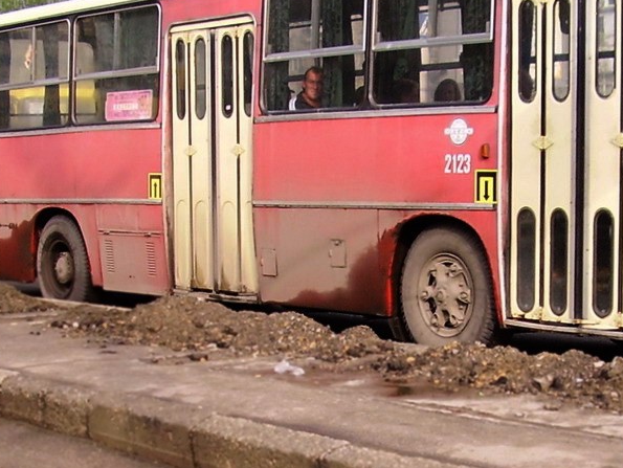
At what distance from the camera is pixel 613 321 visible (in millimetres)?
8546

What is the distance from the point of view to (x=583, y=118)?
347 inches

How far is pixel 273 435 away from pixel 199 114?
6002mm

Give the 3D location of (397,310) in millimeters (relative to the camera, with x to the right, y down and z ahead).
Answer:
(667, 593, 10403)

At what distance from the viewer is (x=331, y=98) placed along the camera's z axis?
10868 millimetres

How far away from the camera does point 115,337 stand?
10.8 metres

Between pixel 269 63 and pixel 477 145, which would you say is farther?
pixel 269 63

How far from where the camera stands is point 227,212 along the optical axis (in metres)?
12.0

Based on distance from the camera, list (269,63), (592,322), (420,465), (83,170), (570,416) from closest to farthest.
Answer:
1. (420,465)
2. (570,416)
3. (592,322)
4. (269,63)
5. (83,170)

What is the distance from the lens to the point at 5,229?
597 inches

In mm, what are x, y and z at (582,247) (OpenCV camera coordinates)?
(1788, 91, 8765)

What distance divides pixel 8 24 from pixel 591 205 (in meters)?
8.48

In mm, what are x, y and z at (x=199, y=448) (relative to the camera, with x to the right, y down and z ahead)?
(-587, 1129, 7140)

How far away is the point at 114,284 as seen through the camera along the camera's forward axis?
44.4 ft

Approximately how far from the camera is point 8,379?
8.86 metres

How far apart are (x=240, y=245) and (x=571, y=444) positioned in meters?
5.78

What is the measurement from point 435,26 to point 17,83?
6510mm

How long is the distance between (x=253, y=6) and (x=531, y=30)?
3249 mm

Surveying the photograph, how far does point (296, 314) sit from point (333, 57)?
2.14 m

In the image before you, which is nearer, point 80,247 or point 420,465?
point 420,465

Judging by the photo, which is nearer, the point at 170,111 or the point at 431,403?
the point at 431,403

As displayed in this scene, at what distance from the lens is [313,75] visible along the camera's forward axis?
36.3ft

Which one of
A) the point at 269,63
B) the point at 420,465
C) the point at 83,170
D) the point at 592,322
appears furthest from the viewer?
the point at 83,170
